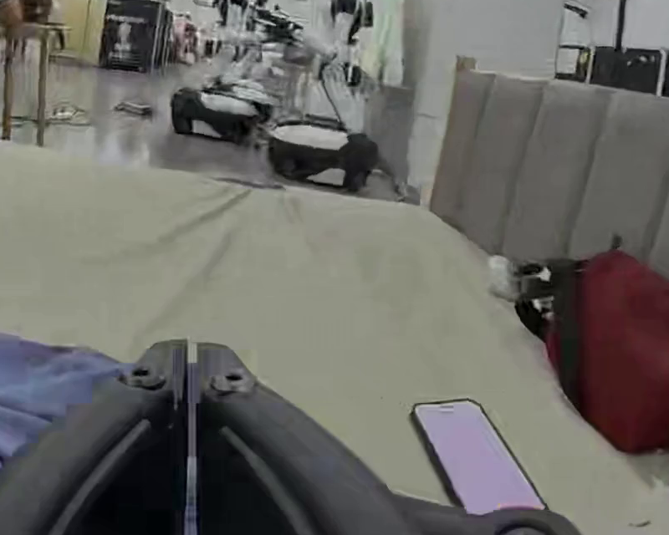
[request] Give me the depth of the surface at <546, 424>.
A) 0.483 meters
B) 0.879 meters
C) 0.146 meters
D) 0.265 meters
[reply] A
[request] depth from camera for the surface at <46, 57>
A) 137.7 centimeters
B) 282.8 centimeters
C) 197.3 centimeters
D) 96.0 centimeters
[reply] C
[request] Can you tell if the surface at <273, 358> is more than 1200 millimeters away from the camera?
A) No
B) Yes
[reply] A
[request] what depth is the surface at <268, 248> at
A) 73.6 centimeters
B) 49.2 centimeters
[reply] A
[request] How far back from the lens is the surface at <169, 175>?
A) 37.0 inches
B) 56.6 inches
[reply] A
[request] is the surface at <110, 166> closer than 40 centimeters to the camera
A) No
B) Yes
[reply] A
